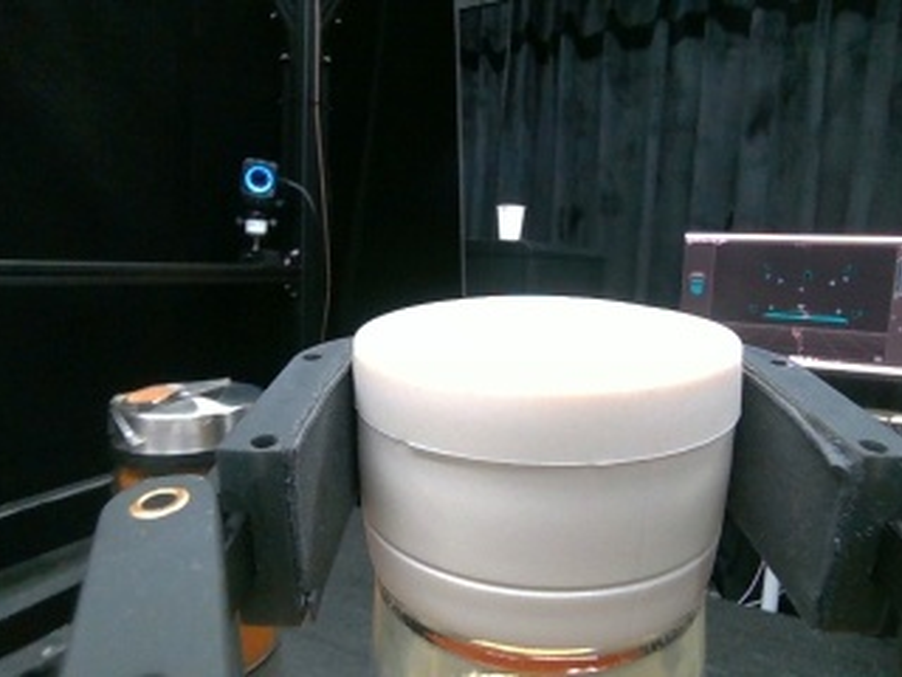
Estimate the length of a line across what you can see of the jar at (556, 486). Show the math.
Actual size ≈ 4.7 cm
Edge pixels: (362, 486), (725, 486)
Size in pixels = 725 − 362 = 363 px
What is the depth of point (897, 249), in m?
1.427
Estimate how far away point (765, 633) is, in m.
0.238
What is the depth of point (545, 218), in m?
1.989
